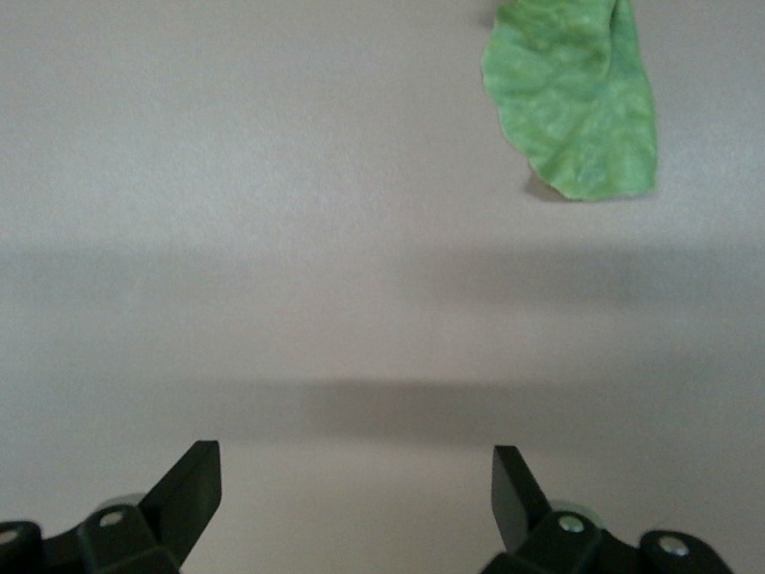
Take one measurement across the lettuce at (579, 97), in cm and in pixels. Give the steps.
Physical size ≈ 6.8 cm
Endpoints: (497, 108), (650, 88)
Apparent size = √((650 - 497)² + (108 - 88)²) = 154 px
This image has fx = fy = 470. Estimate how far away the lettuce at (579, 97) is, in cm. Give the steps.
Depth = focal length × physical size / apparent size = 470 × 6.8 / 154 = 20.8 cm
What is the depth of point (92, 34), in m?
0.232
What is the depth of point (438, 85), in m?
0.225
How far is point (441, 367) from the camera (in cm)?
24.5
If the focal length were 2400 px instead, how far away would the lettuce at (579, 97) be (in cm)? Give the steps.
Depth = focal length × physical size / apparent size = 2400 × 6.8 / 154 = 106.0 cm
